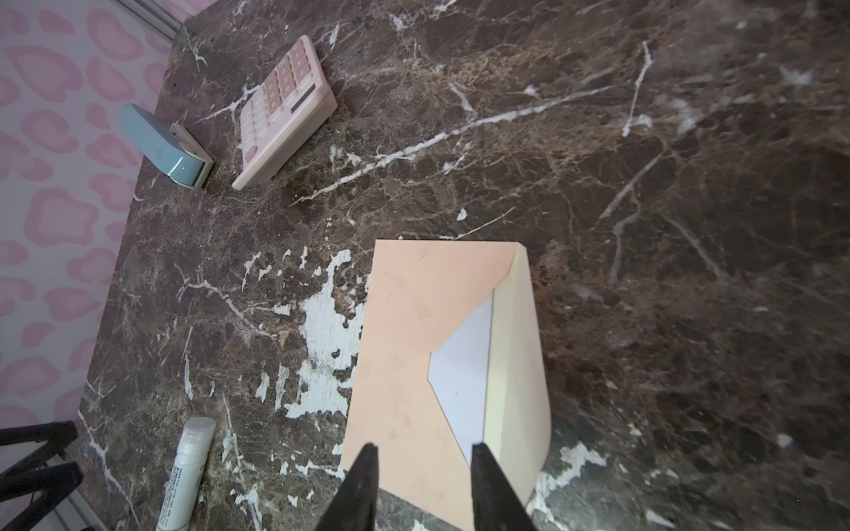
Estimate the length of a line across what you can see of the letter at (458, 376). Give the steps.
Real span ~ 3.9 cm
Endpoints: (428, 374), (486, 379)
Span in the image = sqrt((486 - 428)**2 + (379 - 374)**2) = 58 px
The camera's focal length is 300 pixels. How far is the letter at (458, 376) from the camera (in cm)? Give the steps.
Distance from the camera = focal length * real span / span in the image = 300 * 3.9 / 58 = 20.2 cm
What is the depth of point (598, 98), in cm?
18.0
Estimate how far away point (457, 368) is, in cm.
19.0
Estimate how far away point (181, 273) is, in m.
0.379
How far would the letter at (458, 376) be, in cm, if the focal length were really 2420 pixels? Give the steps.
Distance from the camera = focal length * real span / span in the image = 2420 * 3.9 / 58 = 162.7 cm
